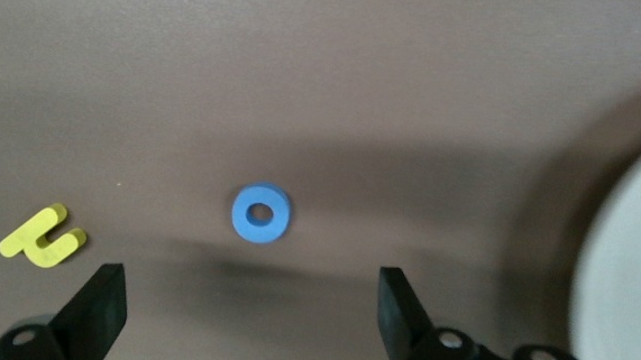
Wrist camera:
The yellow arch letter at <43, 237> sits 10.6 cm from the gripper's fingertips.
